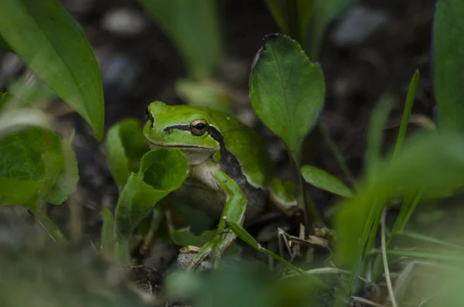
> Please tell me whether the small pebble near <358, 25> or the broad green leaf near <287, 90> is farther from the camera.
The small pebble
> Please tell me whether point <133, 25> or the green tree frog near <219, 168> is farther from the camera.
Point <133, 25>
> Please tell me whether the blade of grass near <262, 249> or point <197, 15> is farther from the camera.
Point <197, 15>
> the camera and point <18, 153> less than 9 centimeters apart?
Nope
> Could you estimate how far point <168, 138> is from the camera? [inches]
8.6 inches
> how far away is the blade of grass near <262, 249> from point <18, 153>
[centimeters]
5.9 centimeters
